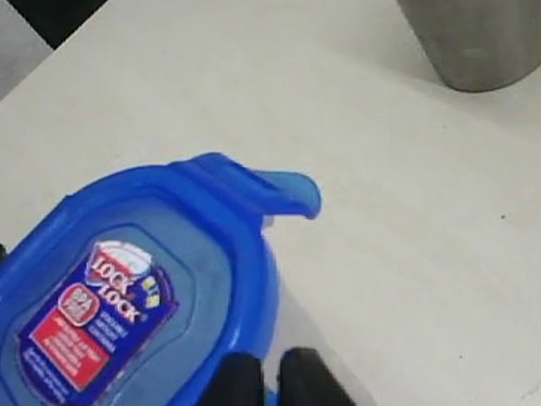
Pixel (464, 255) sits 33 cm from the camera.
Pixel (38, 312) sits 17 cm from the camera.
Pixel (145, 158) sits 48 cm from the camera.
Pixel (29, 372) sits 16 cm from the camera.
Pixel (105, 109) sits 54 cm from the camera.
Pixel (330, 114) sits 43 cm from the camera.
